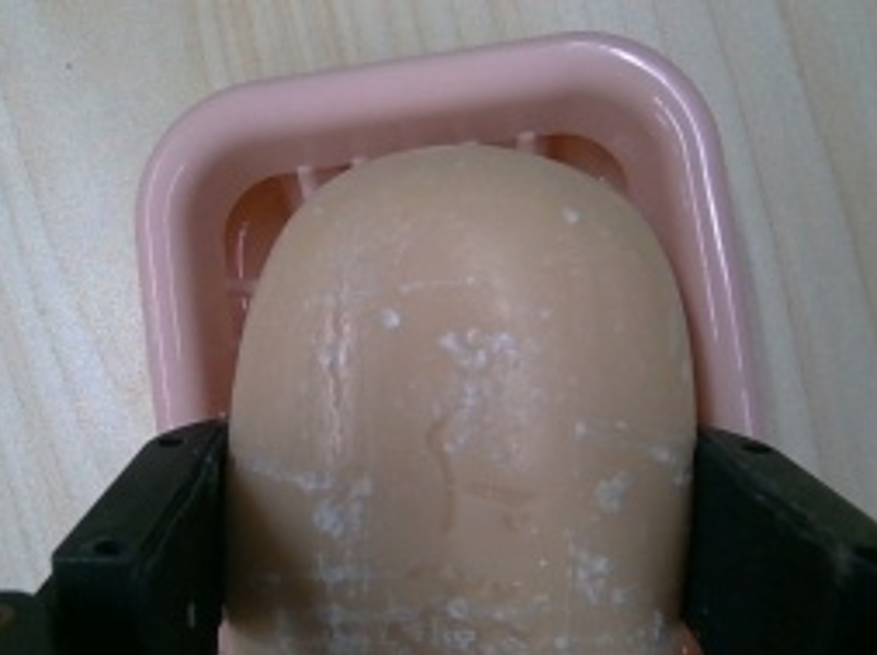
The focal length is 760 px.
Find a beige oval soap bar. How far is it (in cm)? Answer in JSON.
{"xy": [462, 410], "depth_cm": 7.1}
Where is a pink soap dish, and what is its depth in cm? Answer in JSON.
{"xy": [580, 98], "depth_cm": 10.8}
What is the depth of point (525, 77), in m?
0.108
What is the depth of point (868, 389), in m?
0.137
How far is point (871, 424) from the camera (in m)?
0.137
